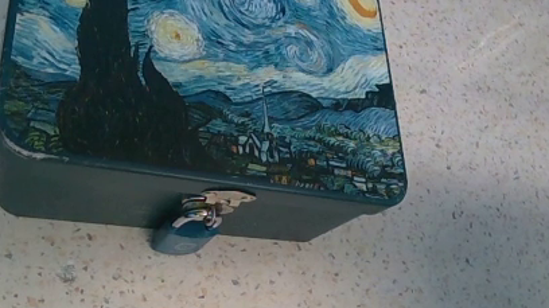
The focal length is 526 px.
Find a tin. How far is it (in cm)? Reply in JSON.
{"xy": [213, 43], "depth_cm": 21.7}
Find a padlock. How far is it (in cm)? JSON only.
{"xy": [187, 231], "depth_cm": 23.5}
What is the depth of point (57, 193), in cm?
20.1
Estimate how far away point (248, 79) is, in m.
0.219
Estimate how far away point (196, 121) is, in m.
0.201
